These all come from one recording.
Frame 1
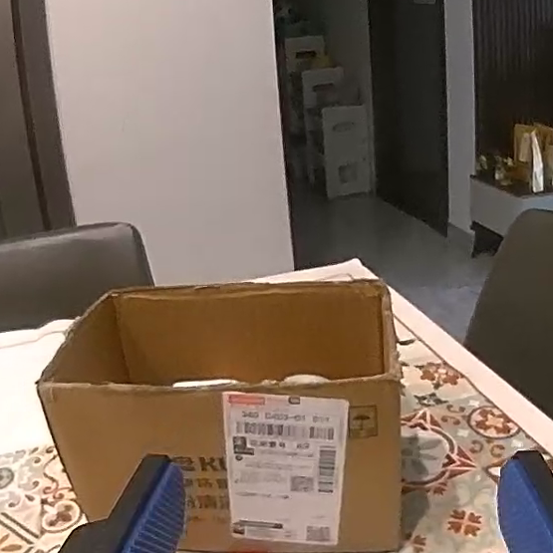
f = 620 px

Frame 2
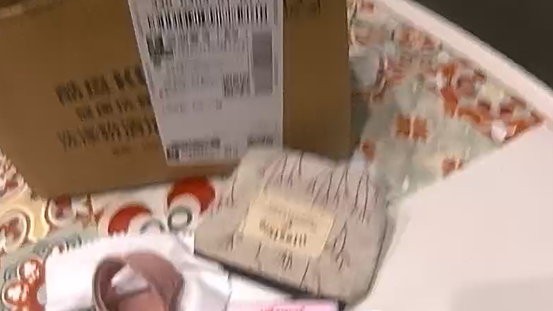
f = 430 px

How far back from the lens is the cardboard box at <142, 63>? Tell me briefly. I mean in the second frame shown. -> Estimated at 21.0 centimetres.
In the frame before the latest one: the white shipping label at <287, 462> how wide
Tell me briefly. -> I'd estimate 7.4 centimetres.
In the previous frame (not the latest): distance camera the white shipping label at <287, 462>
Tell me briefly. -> Roughly 36.8 centimetres from the viewpoint.
